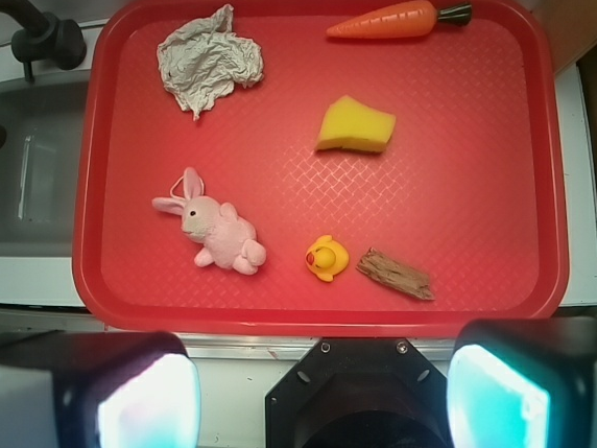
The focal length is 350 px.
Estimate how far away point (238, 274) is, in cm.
30.4
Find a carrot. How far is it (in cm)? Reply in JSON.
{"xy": [398, 20], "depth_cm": 30.5}
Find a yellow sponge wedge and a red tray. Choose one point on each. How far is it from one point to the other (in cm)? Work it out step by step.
Yellow sponge wedge: at (356, 124), depth ≈ 29.2 cm
Red tray: at (476, 233), depth ≈ 30.4 cm
Gap across the image ≈ 14.3 cm
Depth gap = 30.4 − 29.2 = 1.2 cm
Straight-line distance = √(gap across the image² + depth gap²) = √(14.3² + 1.2²) = 14.4 cm
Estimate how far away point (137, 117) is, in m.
0.32
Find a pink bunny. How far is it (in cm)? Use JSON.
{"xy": [214, 227], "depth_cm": 28.3}
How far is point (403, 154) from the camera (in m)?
0.31
